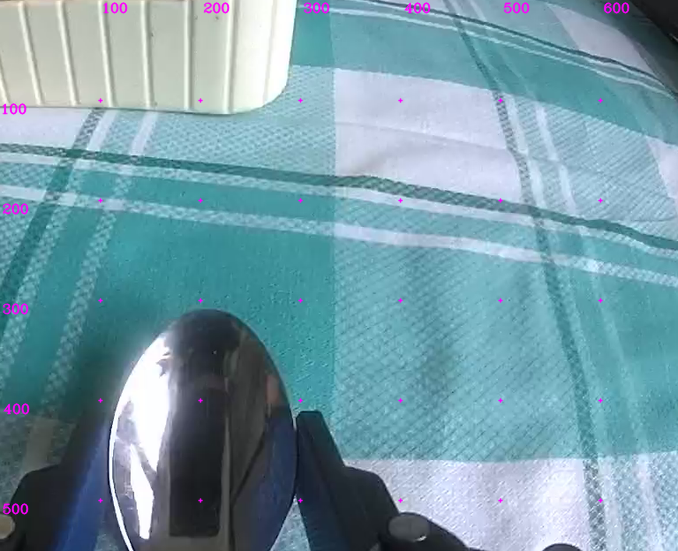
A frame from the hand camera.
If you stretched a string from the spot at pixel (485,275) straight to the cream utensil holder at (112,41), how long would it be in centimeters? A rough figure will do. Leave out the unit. 15
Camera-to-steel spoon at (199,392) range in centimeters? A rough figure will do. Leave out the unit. 11
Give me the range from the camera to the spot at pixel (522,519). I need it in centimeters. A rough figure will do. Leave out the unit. 13
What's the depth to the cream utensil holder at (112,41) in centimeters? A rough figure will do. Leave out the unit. 17
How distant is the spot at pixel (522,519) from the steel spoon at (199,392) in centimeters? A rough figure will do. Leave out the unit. 9
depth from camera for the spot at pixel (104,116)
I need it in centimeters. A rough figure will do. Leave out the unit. 19
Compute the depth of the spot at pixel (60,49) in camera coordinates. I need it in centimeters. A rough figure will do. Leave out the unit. 17
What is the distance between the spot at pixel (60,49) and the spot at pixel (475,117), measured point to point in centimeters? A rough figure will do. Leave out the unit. 18
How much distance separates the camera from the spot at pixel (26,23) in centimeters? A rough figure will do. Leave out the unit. 15
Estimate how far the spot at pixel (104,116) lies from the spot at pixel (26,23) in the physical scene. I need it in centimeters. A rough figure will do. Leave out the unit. 5
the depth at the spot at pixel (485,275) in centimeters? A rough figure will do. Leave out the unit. 18
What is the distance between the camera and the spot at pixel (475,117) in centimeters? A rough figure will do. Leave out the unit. 24
